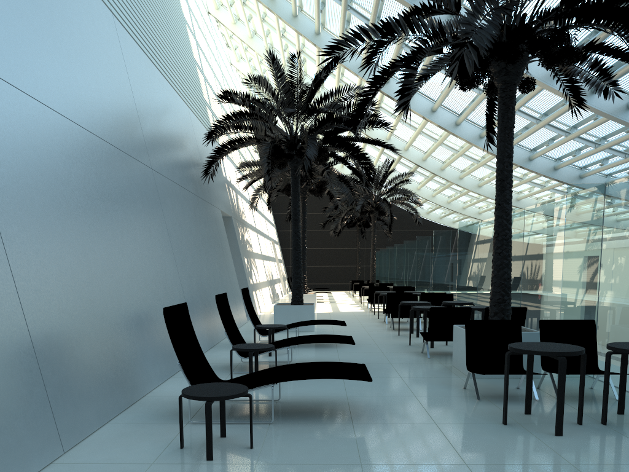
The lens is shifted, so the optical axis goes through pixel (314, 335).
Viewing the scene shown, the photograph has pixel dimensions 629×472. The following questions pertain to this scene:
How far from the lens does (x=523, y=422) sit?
17.5ft

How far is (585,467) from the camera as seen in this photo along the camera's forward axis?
412 centimetres

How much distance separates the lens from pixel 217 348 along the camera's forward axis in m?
10.4

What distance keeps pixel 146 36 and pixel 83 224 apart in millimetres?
7014

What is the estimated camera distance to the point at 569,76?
8590mm

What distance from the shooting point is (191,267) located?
10.3 meters

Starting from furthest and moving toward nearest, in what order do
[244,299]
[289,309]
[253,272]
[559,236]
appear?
[253,272] > [289,309] > [244,299] > [559,236]

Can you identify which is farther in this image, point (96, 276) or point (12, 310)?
point (96, 276)

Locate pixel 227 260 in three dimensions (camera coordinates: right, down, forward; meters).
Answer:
(-2.36, -2.03, 14.52)

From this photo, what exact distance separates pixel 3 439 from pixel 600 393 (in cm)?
632

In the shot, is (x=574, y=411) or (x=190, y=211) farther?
(x=190, y=211)

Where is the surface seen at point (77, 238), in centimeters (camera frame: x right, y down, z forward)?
(-247, -101, 558)

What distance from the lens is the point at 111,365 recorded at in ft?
18.8

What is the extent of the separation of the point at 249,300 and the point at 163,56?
6.07 metres

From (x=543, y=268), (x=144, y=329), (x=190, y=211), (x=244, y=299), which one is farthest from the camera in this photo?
(x=190, y=211)

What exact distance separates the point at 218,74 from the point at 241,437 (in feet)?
71.5

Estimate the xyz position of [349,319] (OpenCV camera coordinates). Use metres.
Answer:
(1.08, -0.50, 16.43)

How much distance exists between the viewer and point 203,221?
12369 millimetres

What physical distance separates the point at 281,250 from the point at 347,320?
22.5m

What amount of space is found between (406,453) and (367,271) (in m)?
34.1

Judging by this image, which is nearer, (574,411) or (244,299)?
(574,411)

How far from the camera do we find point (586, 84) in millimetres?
8748

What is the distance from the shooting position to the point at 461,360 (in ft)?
26.0
